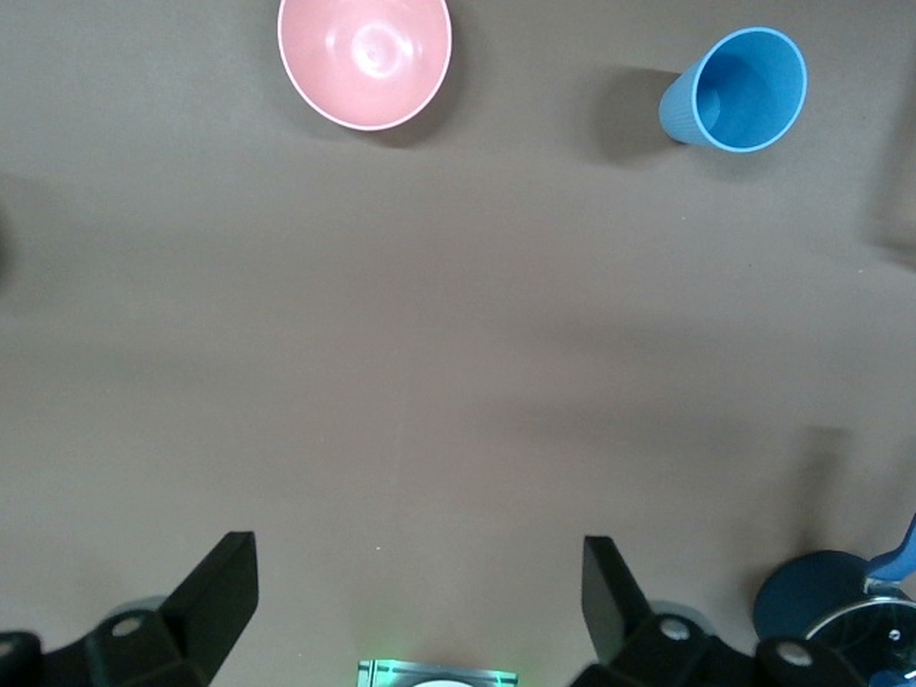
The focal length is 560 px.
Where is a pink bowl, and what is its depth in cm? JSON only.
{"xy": [367, 60], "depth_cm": 46.8}
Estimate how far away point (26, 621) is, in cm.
64.6
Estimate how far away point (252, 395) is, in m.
0.566
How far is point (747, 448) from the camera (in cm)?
58.8
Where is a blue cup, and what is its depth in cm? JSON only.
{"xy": [736, 100], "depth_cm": 46.4}
